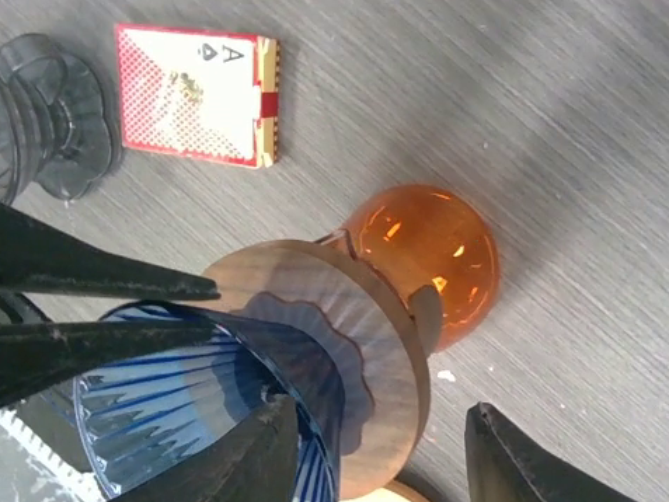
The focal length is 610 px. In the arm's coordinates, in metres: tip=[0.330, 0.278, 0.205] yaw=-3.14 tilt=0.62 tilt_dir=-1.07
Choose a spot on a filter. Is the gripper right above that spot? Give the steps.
Filter: pixel (185, 373)
Where the gripper would land: (502, 258)
Error right in the picture ≈ -0.075 m
Error up in the picture ≈ -0.010 m
Picture right, in the arm's axes = (cos(yaw), sin(yaw)) = (cos(-3.14), sin(-3.14)) = (-1.000, -0.002)
Picture up, in the arm's axes = (-sin(yaw), cos(yaw)) = (0.002, -1.000)
Move = error right × picture right + error up × picture up = -0.075 × (-1.000, -0.002) + (-0.010) × (0.002, -1.000) = (0.075, 0.010) m
New position = tip + move = (0.330, 0.278) + (0.075, 0.010) = (0.405, 0.288) m
Distance to move = √(0.075² + 0.010²) = 0.076 m
Lined up (within 0.02 m)? 0.076 ≥ 0.02, so no
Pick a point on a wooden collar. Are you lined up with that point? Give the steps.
Wooden collar: pixel (366, 358)
Where the gripper would land: (502, 258)
Error right in the picture ≈ -0.020 m
Error up in the picture ≈ -0.005 m
Picture right, in the arm's axes = (cos(yaw), sin(yaw)) = (cos(-3.14), sin(-3.14)) = (-1.000, -0.002)
Picture up, in the arm's axes = (-sin(yaw), cos(yaw)) = (0.002, -1.000)
Move = error right × picture right + error up × picture up = -0.020 × (-1.000, -0.002) + (-0.005) × (0.002, -1.000) = (0.020, 0.005) m
New position = tip + move = (0.330, 0.278) + (0.020, 0.005) = (0.350, 0.283) m
Distance to move = √(0.020² + 0.005²) = 0.021 m
Lined up (within 0.02 m)? 0.021 ≥ 0.02, so no
